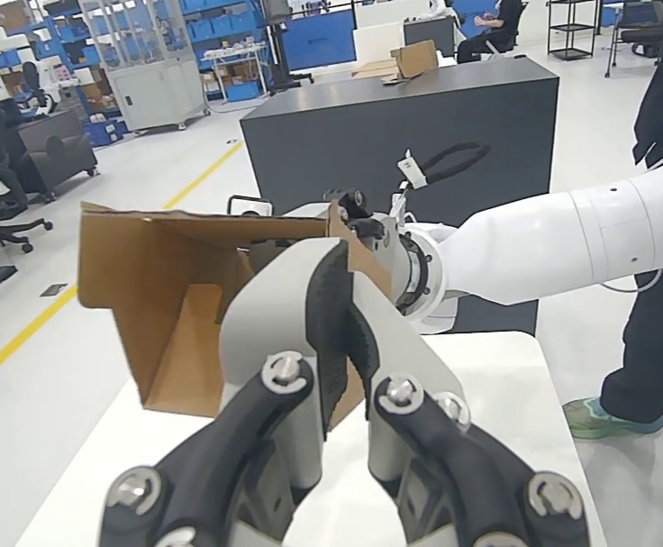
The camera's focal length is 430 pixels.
What distance separates the point at [657, 144] from the camera? (in centimetres) -> About 61 centimetres from the camera.
The point at [611, 114] closer than 210 centimetres to the lens? -> nope
How much further away from here is the point at [629, 46] than the point at [543, 97]? (in centimetres) -> My estimate is 421 centimetres.
From this vantage point, how far off is the point at [299, 60]? (in centimetres) -> Roughly 613 centimetres.
Would you say the point at [565, 185] lies more than 360 centimetres from where the camera is? -> nope
How far would I have to move to get from the point at [629, 46] to the point at [299, 60] in a straight line? (in centimetres) -> 429 centimetres
Quick one: depth of the point at [20, 308]? (in centimetres) -> 229 centimetres.
